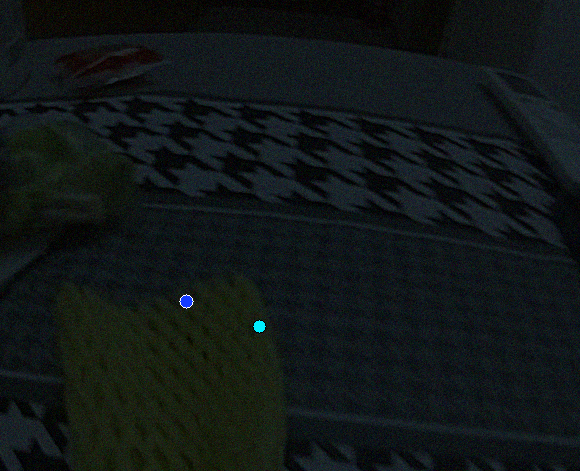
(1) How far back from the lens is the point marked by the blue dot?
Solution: 0.178 m.
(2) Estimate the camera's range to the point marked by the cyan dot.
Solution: 0.165 m.
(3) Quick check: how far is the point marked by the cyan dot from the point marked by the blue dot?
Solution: 0.029 m.
